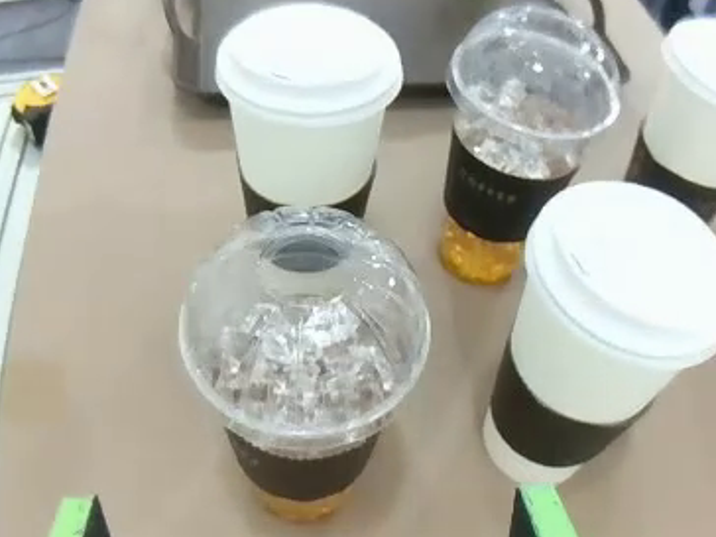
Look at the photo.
Determine whether pixel 16,477 or the white cup at 610,325 is closer to the camera.
A: pixel 16,477
B: the white cup at 610,325
Answer: B
What's the camera's distance to pixel 553,221?
A: 7.1 cm
B: 13.8 cm
C: 26.8 cm
D: 3.7 cm
Answer: C
How far is pixel 144,207 from me, looking through this camera?
A: 69.1 cm
B: 47.9 cm
C: 99.7 cm
Answer: B
how far is it the white cup at 610,325 to pixel 199,193
A: 18.4 cm
B: 32.7 cm
Answer: B
From where the camera stands, is pixel 199,193 or pixel 268,103 closer?
A: pixel 268,103
B: pixel 199,193
Answer: A
Roughly how far is pixel 16,477 from pixel 685,59 in the actual scene?
A: 24.1 cm
B: 44.0 cm
Answer: B
Need the closer of pixel 174,89 and pixel 685,59 to the camera.
A: pixel 174,89
B: pixel 685,59
Answer: B
